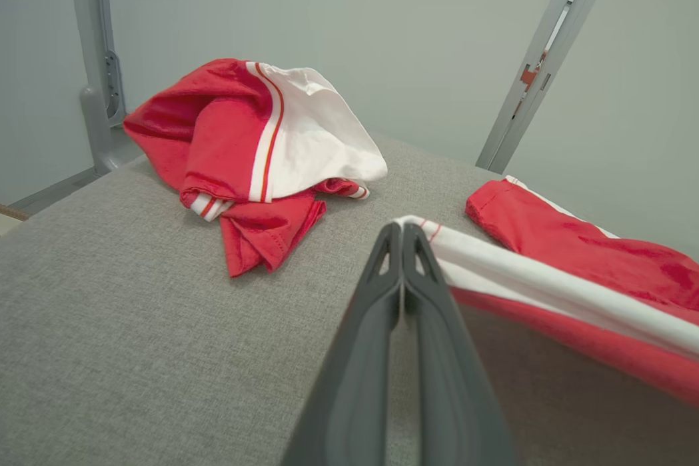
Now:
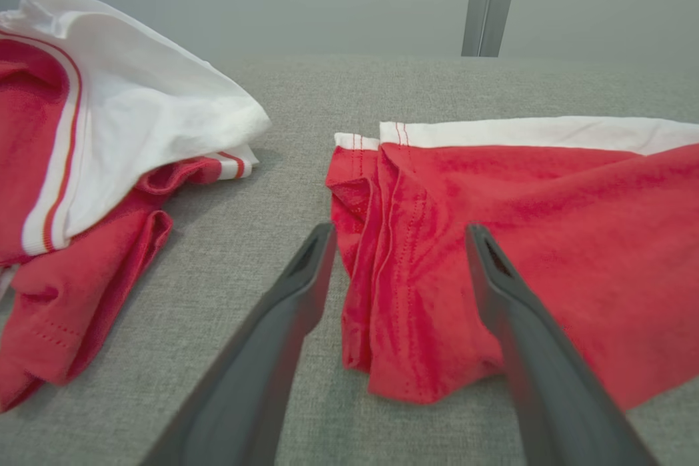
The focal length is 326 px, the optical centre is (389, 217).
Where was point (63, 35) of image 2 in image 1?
[309, 93]
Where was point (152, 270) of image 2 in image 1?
[309, 232]
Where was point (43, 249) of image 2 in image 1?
[258, 199]
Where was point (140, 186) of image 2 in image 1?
[321, 184]
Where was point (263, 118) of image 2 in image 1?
[385, 170]
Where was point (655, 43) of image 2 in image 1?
[615, 199]
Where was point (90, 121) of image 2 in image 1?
[285, 137]
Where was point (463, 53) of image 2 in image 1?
[475, 166]
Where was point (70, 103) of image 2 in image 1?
[271, 123]
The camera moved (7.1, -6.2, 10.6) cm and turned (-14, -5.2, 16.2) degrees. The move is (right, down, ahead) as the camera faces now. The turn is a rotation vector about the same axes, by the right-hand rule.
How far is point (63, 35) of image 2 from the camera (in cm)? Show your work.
In image 1: (309, 93)
Lens distortion: too large to triangulate
Depth ≈ 13.9 cm
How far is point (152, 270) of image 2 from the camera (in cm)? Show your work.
In image 1: (309, 232)
Lens distortion: small
Without the rotation = (309, 232) rotated by (14, 5.2, -16.2) degrees = (335, 171)
Shift in x = 335 − 152 = 183 px
Pixels from centre = 335 − 389 = -54 px
Depth = (focal length × move right − pixels from centre × move ahead) ÷ shift = (326 × 7.1 − (-54) × 10.6) ÷ 183 = (2314.6 − (-572.4)) ÷ 183 = 2887 ÷ 183 = 15.8 cm
